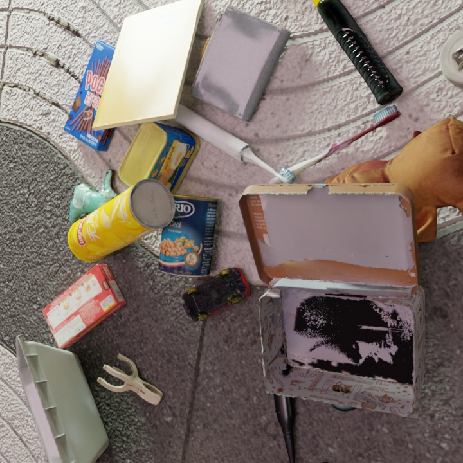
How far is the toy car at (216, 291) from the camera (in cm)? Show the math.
Opposite edges: (184, 309), (246, 278)
Real size parallel to the image plane ~ 9.7 cm
Size in pixels = sqrt((246 - 184)**2 + (309 - 278)**2) = 69 px
Focal length ~ 590 px
Depth = focal length * real size / size in pixels = 590 * 9.7 / 69 = 82.9 cm
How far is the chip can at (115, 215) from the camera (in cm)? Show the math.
Opposite edges: (68, 246), (172, 194)
Real size parallel to the image plane ~ 16.7 cm
Size in pixels = sqrt((172 - 68)**2 + (246 - 194)**2) = 116 px
Depth = focal length * real size / size in pixels = 590 * 16.7 / 116 = 84.9 cm
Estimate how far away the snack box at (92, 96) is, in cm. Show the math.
Opposite edges: (114, 47), (79, 140)
Real size parallel to the image plane ~ 15.8 cm
Size in pixels = sqrt((114 - 79)**2 + (140 - 47)**2) = 99 px
Depth = focal length * real size / size in pixels = 590 * 15.8 / 99 = 94.2 cm
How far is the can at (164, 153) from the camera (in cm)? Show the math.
Opposite edges: (162, 123), (129, 186)
Real size parallel to the image plane ~ 10.2 cm
Size in pixels = sqrt((162 - 129)**2 + (186 - 123)**2) = 71 px
Depth = focal length * real size / size in pixels = 590 * 10.2 / 71 = 84.8 cm
